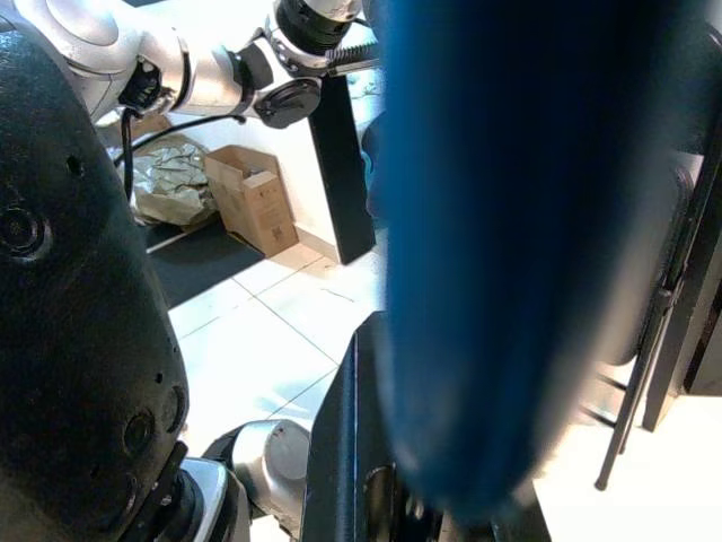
Operator: Please report the distance between the lens and the spot at 385,478. No need to be exact. Write numbers in words.
Robot: seven centimetres
Operator: From this vantage point, how far off is the spot at 572,41? No need to be exact. Write numbers in words.
Robot: ten centimetres
Operator: Depth estimate for the spot at 103,88, please. No need to be exact. Write numbers in words.
Robot: twenty-eight centimetres
